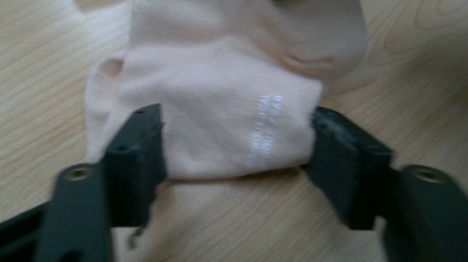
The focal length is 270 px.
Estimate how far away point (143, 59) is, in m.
0.097
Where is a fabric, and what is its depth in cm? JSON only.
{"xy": [234, 55], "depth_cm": 9.6}
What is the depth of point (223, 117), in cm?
8.7
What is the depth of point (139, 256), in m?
0.096
